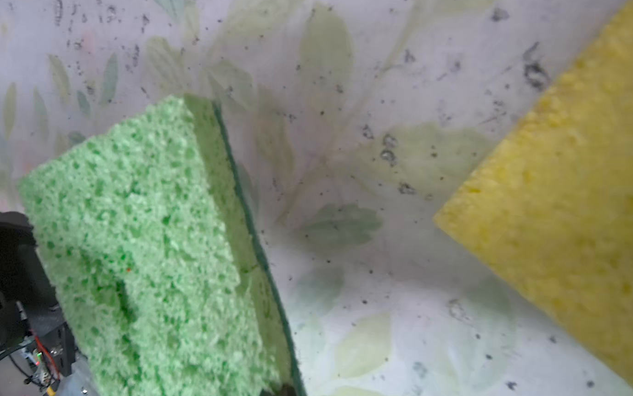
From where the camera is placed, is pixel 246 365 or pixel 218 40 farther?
pixel 218 40

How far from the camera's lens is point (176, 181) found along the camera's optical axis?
8.2 cm

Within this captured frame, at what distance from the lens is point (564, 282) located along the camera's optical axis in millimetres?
106

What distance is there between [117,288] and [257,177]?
9.1cm

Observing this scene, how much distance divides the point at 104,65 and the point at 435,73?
22.0 cm

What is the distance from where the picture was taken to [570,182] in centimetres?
10.4

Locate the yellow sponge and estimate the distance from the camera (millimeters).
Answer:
[609,182], 100 millimeters

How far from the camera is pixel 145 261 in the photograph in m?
0.089

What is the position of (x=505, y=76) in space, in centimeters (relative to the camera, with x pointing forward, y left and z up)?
(12.1, -6.5, 3.9)

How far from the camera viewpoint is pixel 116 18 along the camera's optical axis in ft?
0.664

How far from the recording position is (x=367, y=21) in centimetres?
13.8

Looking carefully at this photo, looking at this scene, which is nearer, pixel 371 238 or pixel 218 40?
pixel 371 238

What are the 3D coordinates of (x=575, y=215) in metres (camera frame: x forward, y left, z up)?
(0.104, -0.077, -0.006)

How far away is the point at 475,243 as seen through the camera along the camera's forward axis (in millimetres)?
115

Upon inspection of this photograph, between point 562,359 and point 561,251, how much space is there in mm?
44

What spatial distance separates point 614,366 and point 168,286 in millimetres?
140

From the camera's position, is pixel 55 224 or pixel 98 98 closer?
pixel 55 224

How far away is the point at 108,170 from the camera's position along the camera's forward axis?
3.50 inches
